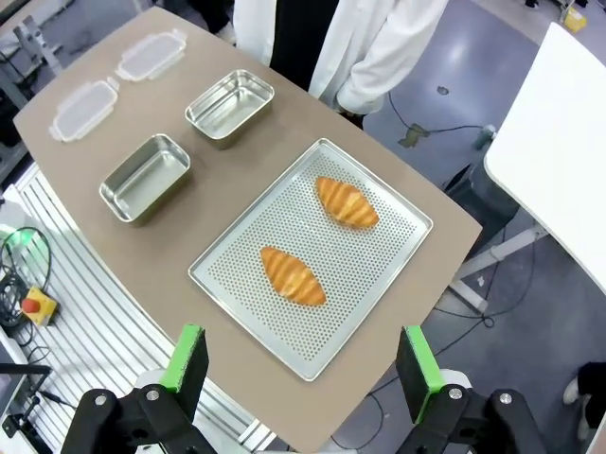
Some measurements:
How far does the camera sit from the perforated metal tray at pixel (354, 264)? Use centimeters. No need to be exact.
65
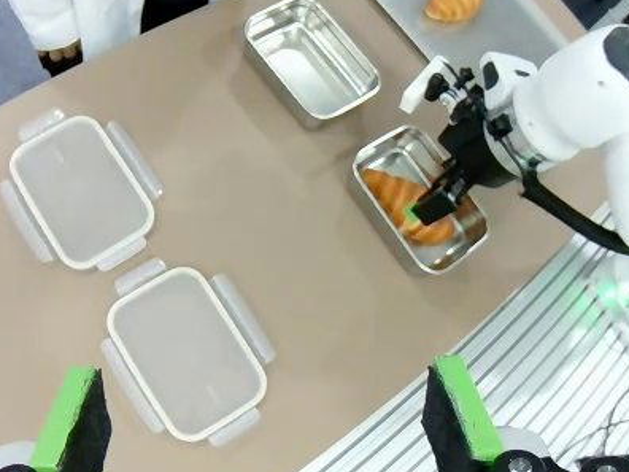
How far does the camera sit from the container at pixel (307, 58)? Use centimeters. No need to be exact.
82
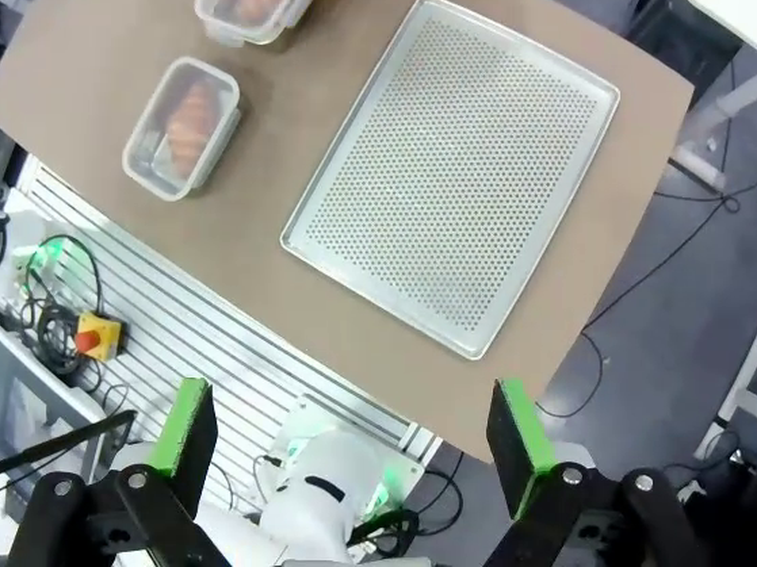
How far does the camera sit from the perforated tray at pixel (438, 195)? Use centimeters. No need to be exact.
62
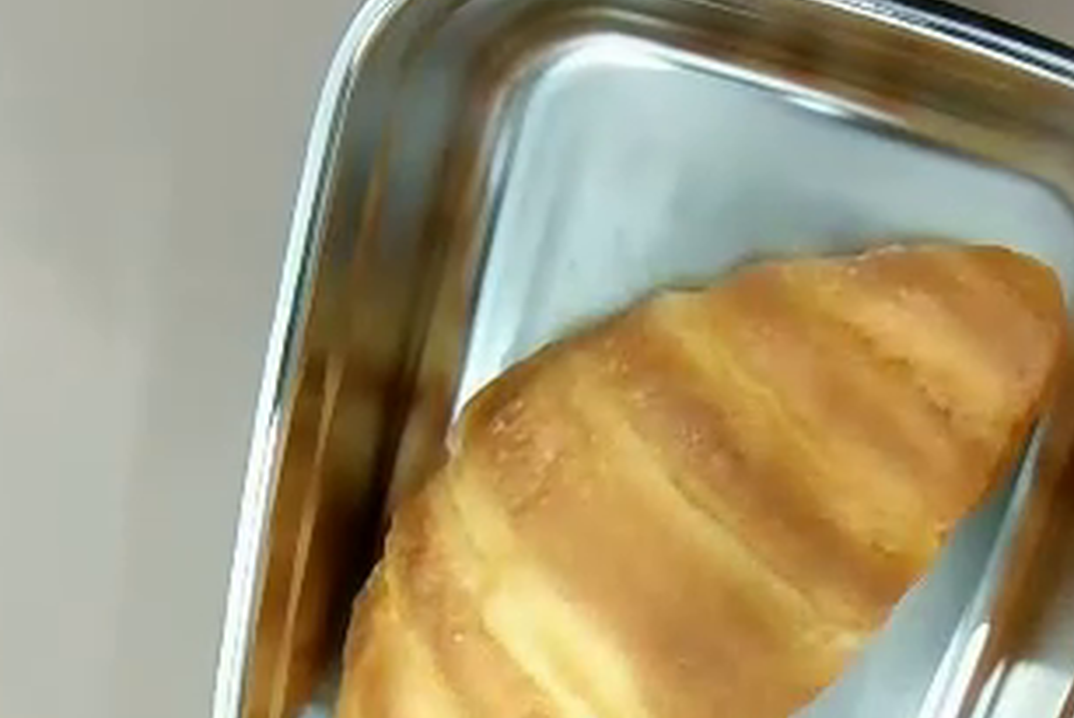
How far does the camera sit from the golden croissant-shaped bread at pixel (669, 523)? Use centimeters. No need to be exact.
17
